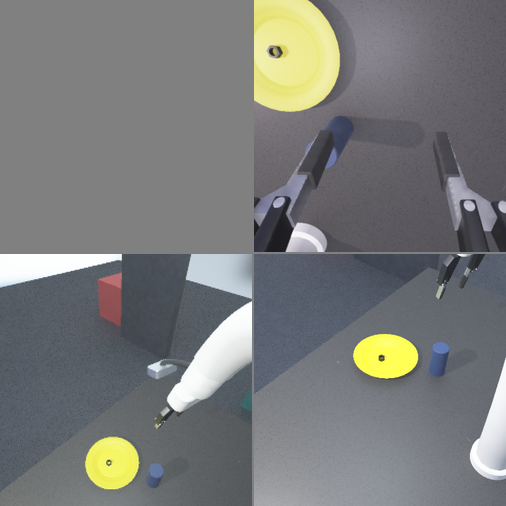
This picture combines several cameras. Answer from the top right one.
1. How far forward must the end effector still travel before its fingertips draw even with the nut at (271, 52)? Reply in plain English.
In the gripper's forward direction, the gap from the tips to the nut at (271, 52) measures 16.2 centimeters.
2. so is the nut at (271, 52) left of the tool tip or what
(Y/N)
Y
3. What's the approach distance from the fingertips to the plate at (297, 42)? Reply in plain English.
To be level with the plate at (297, 42), the gripper must still advance 16.8 centimeters.
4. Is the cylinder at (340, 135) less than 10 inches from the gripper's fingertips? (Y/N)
Y
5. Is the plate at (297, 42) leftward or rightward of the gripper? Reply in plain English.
To line up with the plate at (297, 42), the gripper must shift left.
